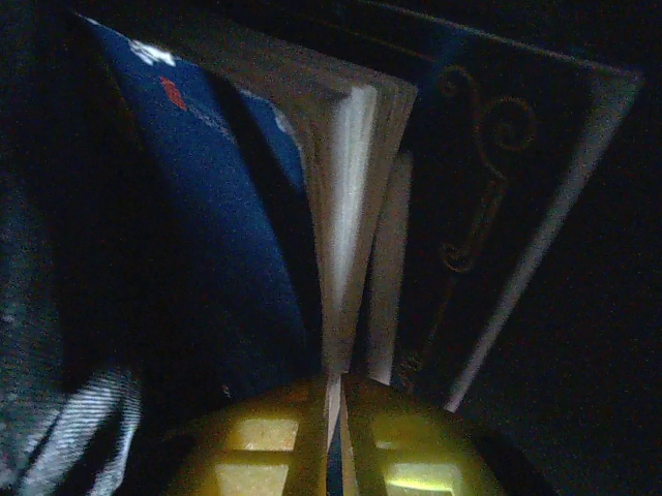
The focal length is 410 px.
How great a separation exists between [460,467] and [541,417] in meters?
0.05

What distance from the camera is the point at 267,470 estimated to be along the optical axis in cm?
5.9

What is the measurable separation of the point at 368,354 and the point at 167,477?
0.246 ft

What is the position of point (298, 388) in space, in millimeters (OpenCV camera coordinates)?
(-6, 28, 83)

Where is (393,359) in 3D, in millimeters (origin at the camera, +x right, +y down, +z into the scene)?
(19, 32, 117)

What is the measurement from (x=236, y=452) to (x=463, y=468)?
0.109 feet

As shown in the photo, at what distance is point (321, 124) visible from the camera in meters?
0.07

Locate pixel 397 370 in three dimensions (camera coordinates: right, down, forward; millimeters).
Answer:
(20, 36, 118)

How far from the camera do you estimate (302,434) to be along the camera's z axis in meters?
0.07

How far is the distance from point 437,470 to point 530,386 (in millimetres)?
48

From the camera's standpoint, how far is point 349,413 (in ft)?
0.24

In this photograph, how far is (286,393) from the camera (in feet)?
0.26

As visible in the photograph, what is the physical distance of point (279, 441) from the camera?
72mm

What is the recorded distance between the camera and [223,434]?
0.07 m

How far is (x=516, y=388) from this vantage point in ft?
0.32

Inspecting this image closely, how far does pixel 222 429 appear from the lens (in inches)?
2.67
